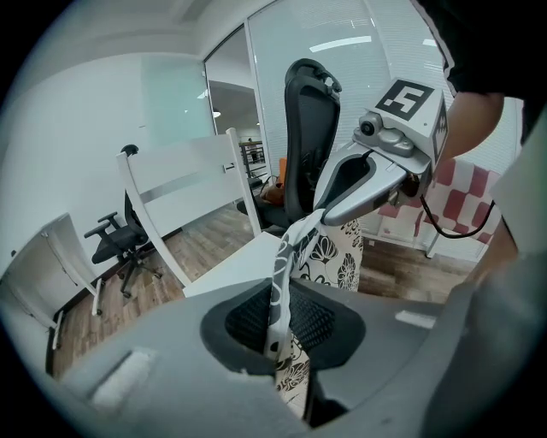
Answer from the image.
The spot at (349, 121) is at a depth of 0.715 m.
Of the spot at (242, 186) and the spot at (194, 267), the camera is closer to the spot at (242, 186).
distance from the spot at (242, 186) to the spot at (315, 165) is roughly 0.446 m
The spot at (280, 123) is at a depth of 1.018 m.
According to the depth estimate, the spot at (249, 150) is 2.568 m from the camera.
